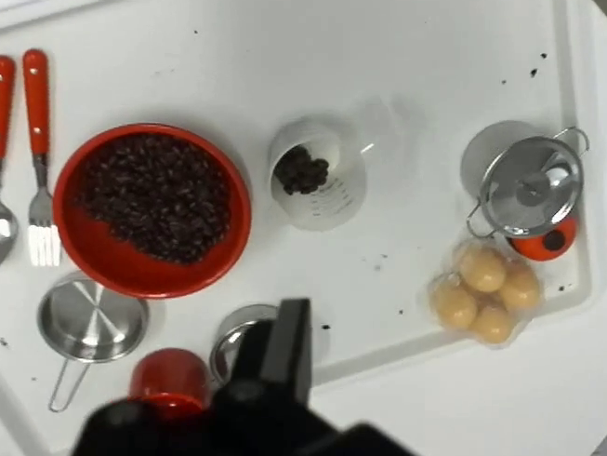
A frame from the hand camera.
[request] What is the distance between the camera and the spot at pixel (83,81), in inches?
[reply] 23.7 inches
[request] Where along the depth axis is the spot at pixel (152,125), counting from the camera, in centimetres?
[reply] 57.0 centimetres
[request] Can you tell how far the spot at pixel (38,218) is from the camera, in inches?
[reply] 25.4 inches
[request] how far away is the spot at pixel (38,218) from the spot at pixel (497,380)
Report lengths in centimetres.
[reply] 53.0 centimetres
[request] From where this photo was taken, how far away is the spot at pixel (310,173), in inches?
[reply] 24.9 inches
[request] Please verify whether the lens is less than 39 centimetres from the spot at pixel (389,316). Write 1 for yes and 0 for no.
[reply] 0
